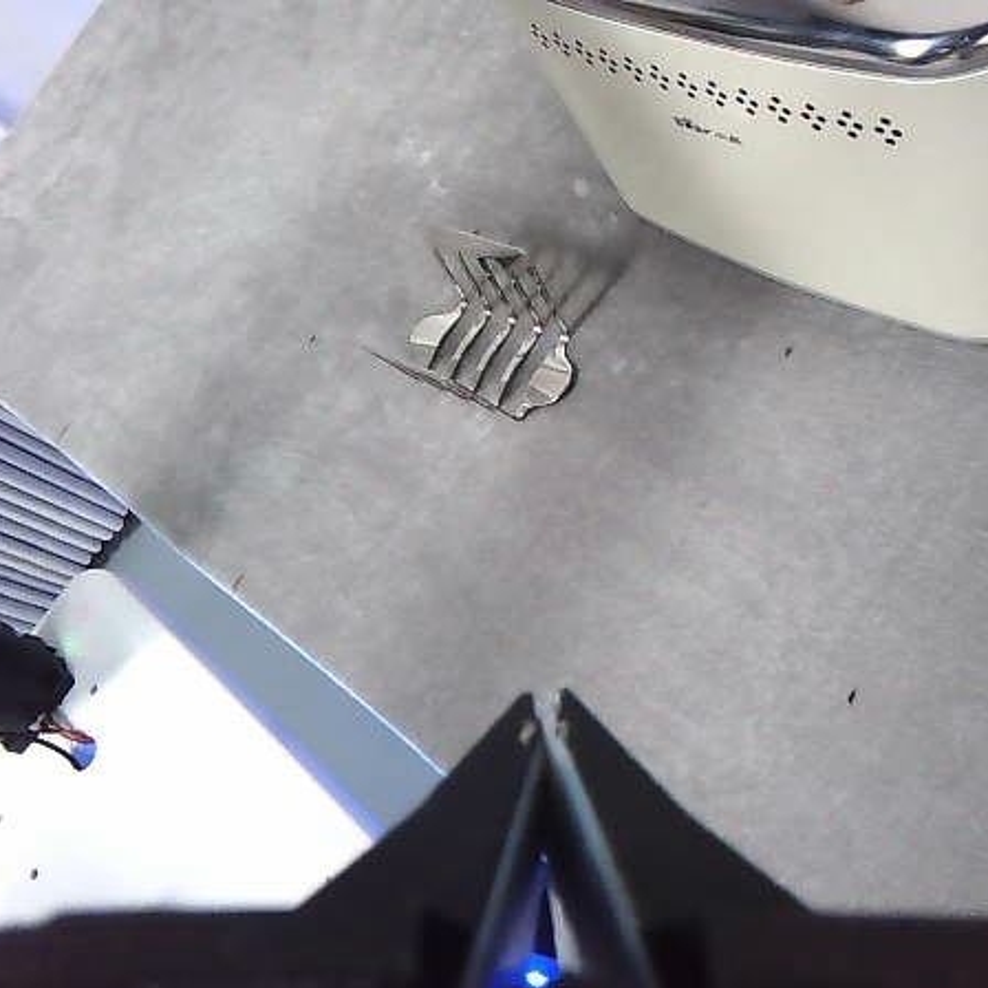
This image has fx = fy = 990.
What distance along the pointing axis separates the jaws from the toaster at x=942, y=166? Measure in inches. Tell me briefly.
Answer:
Roughly 9.0 in ahead of the tips.
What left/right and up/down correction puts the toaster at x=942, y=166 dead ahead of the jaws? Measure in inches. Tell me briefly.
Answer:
4.9 in to the right and 2.5 in up, roughly.
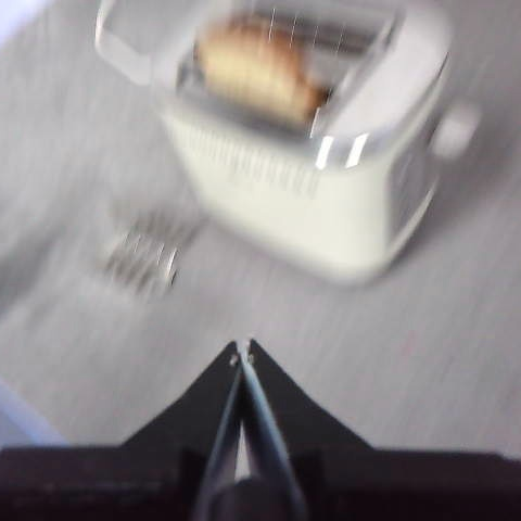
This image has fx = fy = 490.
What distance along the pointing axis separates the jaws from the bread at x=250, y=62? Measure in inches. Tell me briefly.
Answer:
Roughly 11.5 in ahead of the tips.
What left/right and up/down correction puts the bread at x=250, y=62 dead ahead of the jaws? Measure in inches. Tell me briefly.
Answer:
0.2 in to the right and 3.0 in up, roughly.
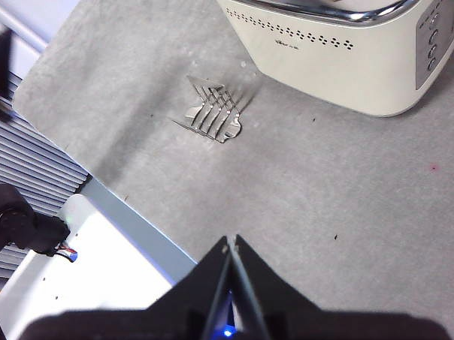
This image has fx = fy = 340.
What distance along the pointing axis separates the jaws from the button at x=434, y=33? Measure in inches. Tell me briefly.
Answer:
Roughly 9.4 in ahead of the tips.
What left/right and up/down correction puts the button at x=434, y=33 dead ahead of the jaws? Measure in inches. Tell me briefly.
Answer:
7.4 in to the right and 3.3 in up, roughly.
